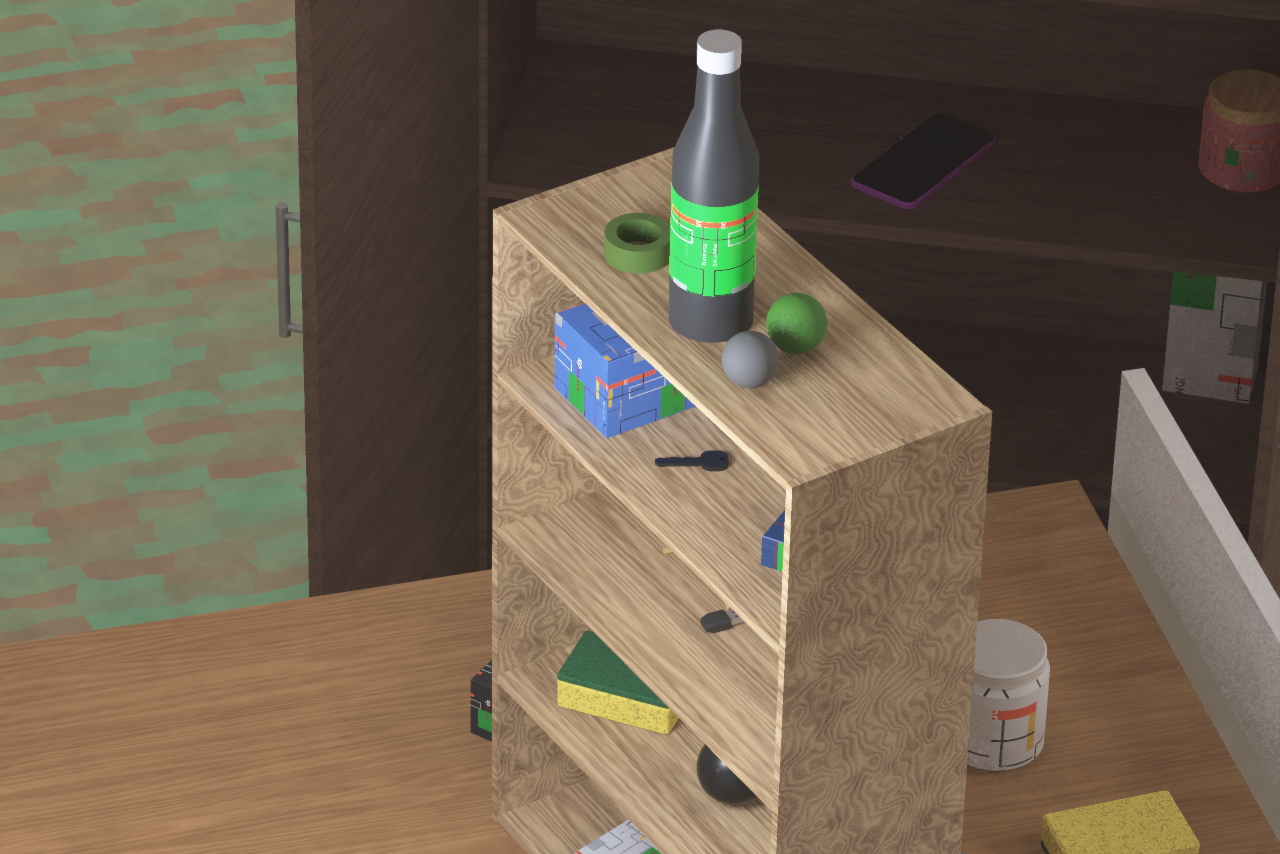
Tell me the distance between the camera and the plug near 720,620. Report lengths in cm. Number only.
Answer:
395
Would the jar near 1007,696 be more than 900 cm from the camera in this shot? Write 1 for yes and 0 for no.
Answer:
0
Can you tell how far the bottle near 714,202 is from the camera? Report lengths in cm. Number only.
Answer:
368
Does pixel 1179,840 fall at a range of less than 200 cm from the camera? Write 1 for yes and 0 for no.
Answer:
0
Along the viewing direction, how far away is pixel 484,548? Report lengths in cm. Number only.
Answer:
552
